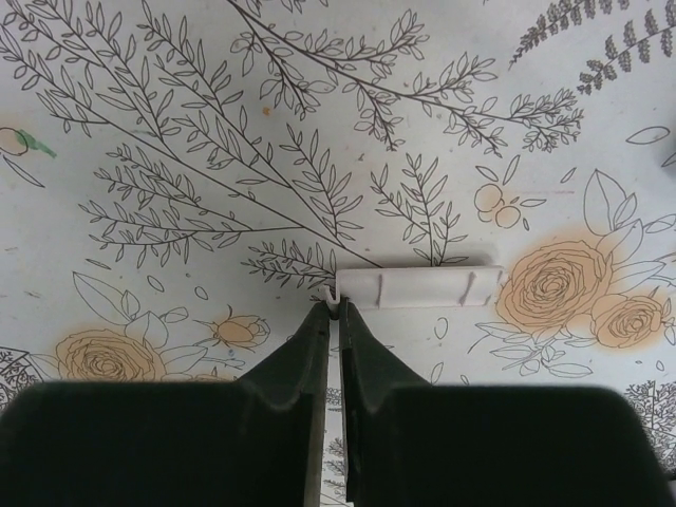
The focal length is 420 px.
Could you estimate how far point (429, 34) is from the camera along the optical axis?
10.6 centimetres

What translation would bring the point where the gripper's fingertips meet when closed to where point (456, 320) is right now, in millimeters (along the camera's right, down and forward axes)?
(46, 5, 8)

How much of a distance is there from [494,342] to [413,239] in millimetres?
61

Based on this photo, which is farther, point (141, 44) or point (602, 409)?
point (141, 44)

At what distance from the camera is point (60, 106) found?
0.361ft

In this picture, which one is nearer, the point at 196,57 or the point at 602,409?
the point at 602,409

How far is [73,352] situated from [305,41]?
13.9 centimetres

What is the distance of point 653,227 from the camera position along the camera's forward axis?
140mm

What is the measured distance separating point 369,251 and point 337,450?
0.11 metres

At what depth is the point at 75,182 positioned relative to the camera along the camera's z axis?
0.398 ft

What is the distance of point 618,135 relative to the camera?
0.402ft

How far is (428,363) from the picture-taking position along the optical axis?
6.65 inches

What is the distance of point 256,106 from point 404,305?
8.4 centimetres

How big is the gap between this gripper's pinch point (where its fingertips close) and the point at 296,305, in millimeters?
14

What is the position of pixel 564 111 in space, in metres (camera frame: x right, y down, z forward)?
(0.065, -0.042, 0.118)

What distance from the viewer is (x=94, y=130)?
0.11 m

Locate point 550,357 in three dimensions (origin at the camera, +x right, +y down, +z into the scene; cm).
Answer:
(8.8, 4.1, 17.1)

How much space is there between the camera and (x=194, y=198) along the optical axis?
0.13 meters

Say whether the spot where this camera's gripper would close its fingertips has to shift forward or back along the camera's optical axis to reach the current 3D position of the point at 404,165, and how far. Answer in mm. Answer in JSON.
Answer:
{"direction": "back", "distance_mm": 25}

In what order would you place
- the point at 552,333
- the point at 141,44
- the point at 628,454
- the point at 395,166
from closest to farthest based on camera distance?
1. the point at 628,454
2. the point at 141,44
3. the point at 395,166
4. the point at 552,333

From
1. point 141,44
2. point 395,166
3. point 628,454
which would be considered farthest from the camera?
point 395,166

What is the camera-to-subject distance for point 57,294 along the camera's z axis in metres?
0.14

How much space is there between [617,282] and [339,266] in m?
0.10

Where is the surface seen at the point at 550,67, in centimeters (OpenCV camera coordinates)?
(5.8, -5.2, 11.1)

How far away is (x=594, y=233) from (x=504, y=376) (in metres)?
0.07

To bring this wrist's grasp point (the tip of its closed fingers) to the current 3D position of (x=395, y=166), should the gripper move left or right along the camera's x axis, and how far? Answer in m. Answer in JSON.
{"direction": "right", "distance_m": 0.018}

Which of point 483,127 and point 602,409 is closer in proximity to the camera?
point 602,409
